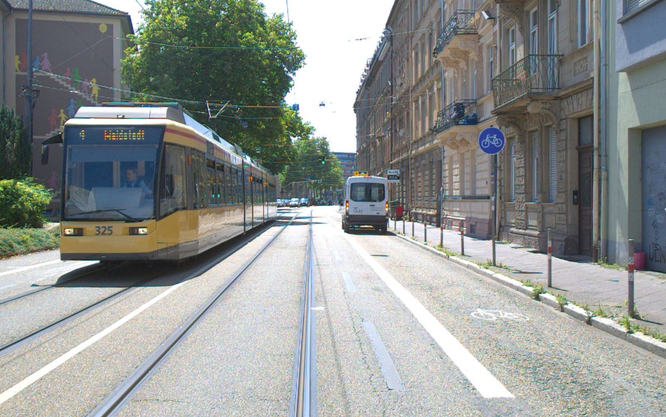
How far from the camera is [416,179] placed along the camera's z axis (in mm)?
43384

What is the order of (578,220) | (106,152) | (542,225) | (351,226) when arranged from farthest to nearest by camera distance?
1. (351,226)
2. (542,225)
3. (578,220)
4. (106,152)

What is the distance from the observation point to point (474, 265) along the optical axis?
15.6 meters

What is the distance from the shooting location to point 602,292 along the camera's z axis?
10.8 metres

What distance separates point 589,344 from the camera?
7.55 m

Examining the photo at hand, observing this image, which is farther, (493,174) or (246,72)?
(246,72)

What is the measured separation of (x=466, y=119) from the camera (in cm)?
2663

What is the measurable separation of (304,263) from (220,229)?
3.03 metres

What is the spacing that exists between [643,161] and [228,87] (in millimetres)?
35157

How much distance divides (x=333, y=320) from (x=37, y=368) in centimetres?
363

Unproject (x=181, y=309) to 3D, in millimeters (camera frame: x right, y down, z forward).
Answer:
(-2139, 1347, 9575)

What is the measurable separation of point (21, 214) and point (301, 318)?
24.7 metres

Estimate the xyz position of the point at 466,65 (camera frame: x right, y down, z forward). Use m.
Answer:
(5.62, -5.76, 28.50)

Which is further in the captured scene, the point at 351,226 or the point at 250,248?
the point at 351,226

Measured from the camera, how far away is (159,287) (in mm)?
11882

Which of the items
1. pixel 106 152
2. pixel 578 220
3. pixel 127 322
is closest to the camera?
pixel 127 322

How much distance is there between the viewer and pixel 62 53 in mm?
48142

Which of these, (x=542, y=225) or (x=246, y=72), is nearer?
(x=542, y=225)

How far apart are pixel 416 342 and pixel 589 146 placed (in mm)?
11334

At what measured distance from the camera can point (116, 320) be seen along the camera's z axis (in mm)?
8645

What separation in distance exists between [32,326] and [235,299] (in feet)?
10.3

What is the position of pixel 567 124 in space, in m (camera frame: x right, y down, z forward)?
(6.11, -2.08, 17.56)

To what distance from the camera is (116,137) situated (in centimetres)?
1379
